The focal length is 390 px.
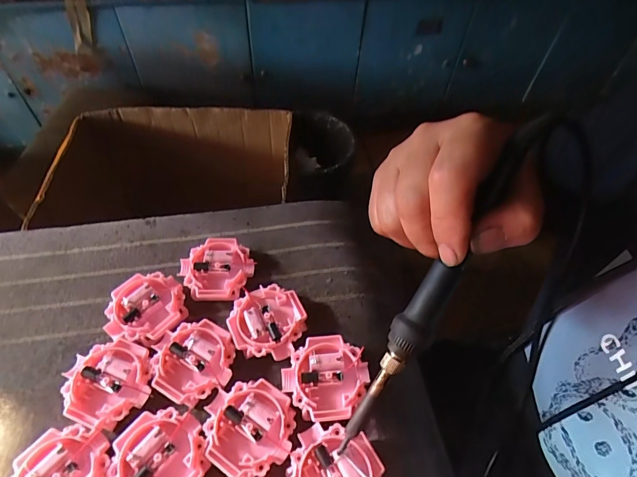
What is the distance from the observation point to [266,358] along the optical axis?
0.865 ft

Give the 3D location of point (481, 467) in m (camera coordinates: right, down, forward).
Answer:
(0.134, 0.188, 0.316)

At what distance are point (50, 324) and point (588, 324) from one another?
1.213 ft

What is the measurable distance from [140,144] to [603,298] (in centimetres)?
78.7

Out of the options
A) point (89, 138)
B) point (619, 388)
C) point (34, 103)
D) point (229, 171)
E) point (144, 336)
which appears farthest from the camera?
point (34, 103)

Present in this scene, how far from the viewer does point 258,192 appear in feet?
3.188

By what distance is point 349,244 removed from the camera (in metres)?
0.328

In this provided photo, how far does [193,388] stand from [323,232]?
158 millimetres

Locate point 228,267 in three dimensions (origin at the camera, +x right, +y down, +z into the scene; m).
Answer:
(-0.070, 0.023, 0.298)

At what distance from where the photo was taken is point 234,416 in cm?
23.2

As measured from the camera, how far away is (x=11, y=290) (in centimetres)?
29.5

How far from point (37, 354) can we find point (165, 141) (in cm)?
57.9

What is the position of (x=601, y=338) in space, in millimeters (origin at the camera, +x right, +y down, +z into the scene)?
(174, 61, 236)

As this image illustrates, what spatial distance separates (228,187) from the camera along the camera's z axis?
3.038 ft

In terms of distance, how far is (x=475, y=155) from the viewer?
0.600 feet

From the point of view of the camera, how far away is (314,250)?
32.2 centimetres

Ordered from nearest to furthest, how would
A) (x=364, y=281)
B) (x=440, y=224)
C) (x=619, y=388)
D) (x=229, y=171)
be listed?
1. (x=440, y=224)
2. (x=619, y=388)
3. (x=364, y=281)
4. (x=229, y=171)

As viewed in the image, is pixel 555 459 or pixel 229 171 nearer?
pixel 555 459

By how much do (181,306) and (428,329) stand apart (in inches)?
6.96

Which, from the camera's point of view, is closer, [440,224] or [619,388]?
[440,224]

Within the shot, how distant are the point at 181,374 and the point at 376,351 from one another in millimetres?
132

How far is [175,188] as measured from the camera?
0.905 metres

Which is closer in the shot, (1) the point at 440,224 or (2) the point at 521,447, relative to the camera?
(1) the point at 440,224
